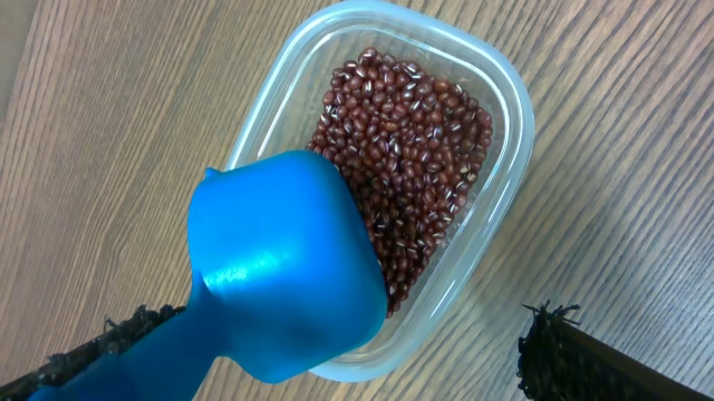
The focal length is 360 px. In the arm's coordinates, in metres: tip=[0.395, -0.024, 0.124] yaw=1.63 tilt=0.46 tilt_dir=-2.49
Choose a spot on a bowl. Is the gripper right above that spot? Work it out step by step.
Bowl: at (353, 26)
Where the gripper would land: (404, 257)
Gap right in the picture: about -0.019 m
Gap up in the picture: about 0.106 m
Picture right, in the arm's axes = (cos(yaw), sin(yaw)) = (cos(1.63), sin(1.63)) = (-0.059, 0.998)
Picture up, in the arm's axes = (-sin(yaw), cos(yaw)) = (-0.998, -0.059)
Move = gap right * picture right + gap up * picture up = -0.019 * (-0.059, 0.998) + 0.106 * (-0.998, -0.059) = (-0.105, -0.025) m
Goal = tip + move = (0.395, -0.024) + (-0.105, -0.025) = (0.290, -0.049) m
Distance to move = sqrt((-0.105)^2 + (-0.025)^2) = 0.108 m
Lined up (within 0.02 m)? 0.108 >= 0.02, so no
